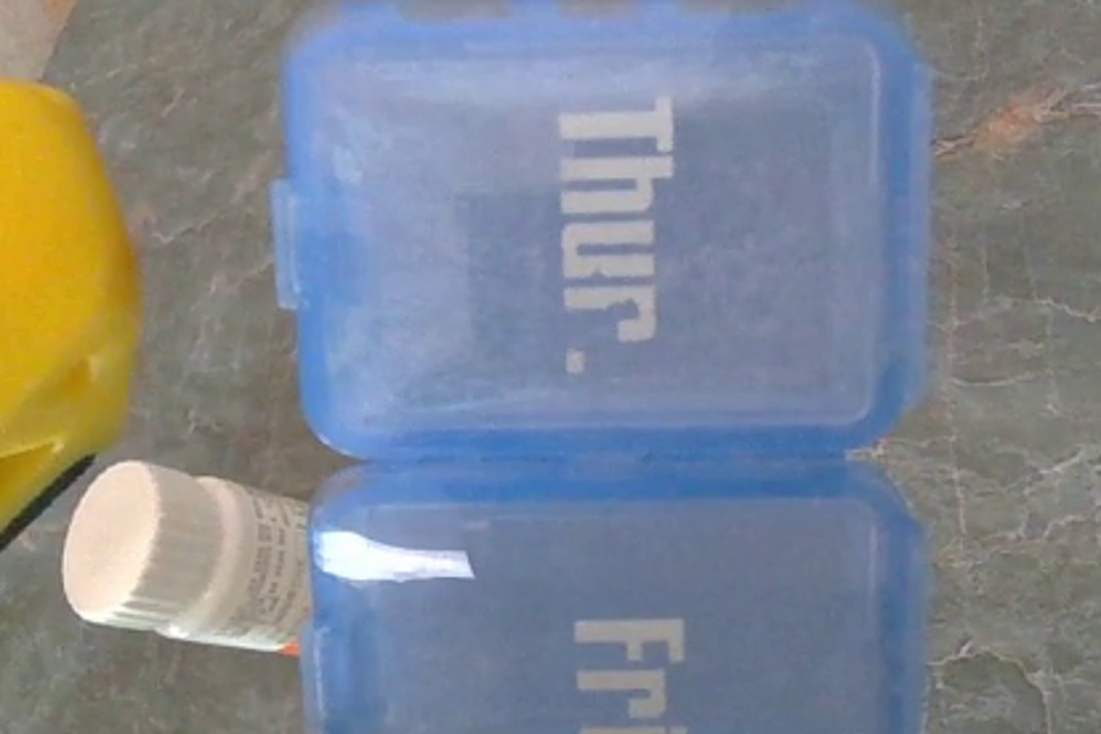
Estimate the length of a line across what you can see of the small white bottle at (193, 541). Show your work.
Actual size ≈ 4.2 cm
Opposite edges: (175, 639), (206, 477)
Size in pixels = √((206 − 175)² + (639 − 477)²) = 165 px
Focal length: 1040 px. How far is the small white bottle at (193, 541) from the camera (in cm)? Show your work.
Depth = focal length × actual size ÷ size in pixels = 1040 × 4.2 ÷ 165 = 26.5 cm
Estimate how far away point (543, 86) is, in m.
0.063
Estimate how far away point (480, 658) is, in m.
0.068
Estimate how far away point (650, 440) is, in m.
0.066
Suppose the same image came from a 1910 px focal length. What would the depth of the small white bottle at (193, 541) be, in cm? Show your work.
Depth = focal length × actual size ÷ size in pixels = 1910 × 4.2 ÷ 165 = 48.6 cm
